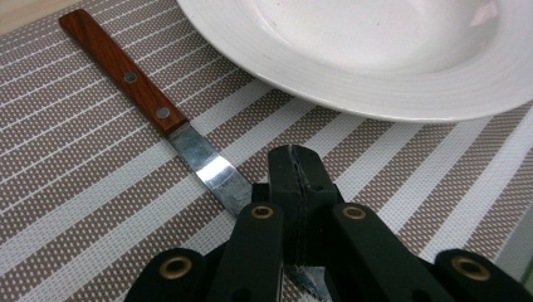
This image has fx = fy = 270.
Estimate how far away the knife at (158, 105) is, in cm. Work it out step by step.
Real span ≈ 1.2 cm
Opposite edges: (147, 116), (167, 98)
Span in pixels = √((167 − 147)² + (116 − 98)²) = 27 px
Distance = focal length × real span / span in pixels = 270 × 1.2 / 27 = 12.0 cm
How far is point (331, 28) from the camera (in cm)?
16.0
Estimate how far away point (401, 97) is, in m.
0.108
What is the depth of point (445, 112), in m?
0.103
